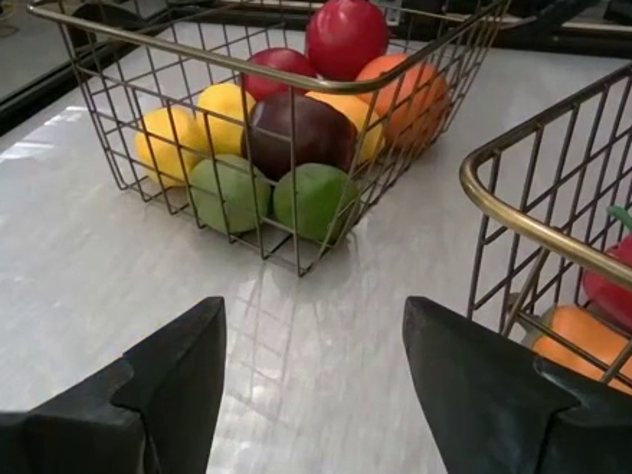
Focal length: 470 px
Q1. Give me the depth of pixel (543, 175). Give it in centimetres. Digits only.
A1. 39.0

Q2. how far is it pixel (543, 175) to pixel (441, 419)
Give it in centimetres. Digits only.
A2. 35.0

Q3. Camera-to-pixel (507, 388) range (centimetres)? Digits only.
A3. 6.9

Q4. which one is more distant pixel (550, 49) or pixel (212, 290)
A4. pixel (550, 49)

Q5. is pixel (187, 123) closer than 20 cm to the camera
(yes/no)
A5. No.

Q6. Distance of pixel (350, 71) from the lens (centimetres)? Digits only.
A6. 39.5

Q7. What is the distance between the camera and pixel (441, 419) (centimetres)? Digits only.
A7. 8.9

